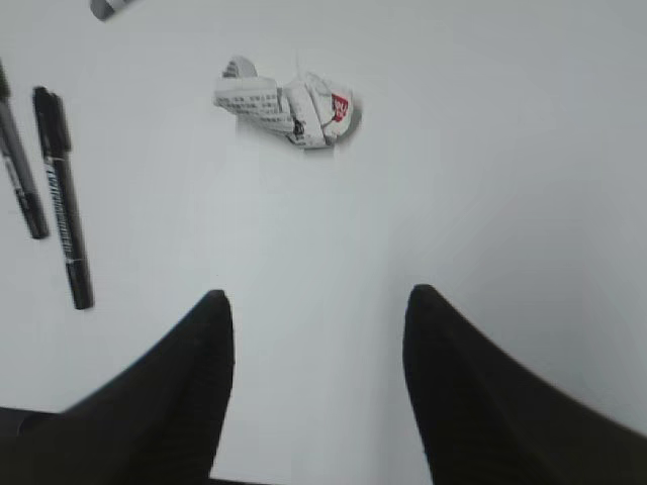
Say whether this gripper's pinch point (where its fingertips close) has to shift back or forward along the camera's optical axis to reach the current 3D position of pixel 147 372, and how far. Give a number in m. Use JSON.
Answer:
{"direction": "back", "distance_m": 0.040}

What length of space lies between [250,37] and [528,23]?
169mm

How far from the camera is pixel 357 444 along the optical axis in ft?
0.86

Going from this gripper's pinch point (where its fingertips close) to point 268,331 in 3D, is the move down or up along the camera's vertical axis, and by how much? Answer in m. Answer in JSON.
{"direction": "down", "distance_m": 0.034}

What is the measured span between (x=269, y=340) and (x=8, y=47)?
0.25 meters

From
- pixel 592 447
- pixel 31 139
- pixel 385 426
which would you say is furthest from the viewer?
pixel 31 139

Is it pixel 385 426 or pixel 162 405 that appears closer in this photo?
pixel 162 405

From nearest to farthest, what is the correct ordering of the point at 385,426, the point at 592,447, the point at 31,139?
1. the point at 592,447
2. the point at 385,426
3. the point at 31,139

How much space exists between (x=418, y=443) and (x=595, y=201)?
163 mm

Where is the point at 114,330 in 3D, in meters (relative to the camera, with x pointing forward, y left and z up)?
(0.279, 0.118, -0.060)

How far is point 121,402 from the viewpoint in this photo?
7.3cm

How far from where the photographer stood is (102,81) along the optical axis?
1.007 feet

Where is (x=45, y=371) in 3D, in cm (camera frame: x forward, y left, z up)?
(27.8, 15.5, -8.2)

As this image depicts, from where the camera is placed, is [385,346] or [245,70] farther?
[245,70]

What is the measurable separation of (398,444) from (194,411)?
0.662 ft

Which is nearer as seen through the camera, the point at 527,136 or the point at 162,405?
the point at 162,405

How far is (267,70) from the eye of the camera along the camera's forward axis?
30.3 cm

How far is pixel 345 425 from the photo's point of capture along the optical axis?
0.27 m

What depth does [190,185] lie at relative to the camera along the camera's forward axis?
0.29 m

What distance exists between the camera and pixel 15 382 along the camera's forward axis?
27.8cm

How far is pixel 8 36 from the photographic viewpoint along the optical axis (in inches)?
12.49

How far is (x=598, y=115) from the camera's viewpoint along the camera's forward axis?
0.940 feet

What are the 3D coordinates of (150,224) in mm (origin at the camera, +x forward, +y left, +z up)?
(288, 102, -1)

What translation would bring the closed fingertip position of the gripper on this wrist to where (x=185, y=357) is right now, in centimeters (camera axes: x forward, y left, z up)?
(-3.5, 2.3, 0.2)

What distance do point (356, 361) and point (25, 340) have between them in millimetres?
186

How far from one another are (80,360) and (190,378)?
0.23 m

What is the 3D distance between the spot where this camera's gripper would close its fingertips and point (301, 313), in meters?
0.16
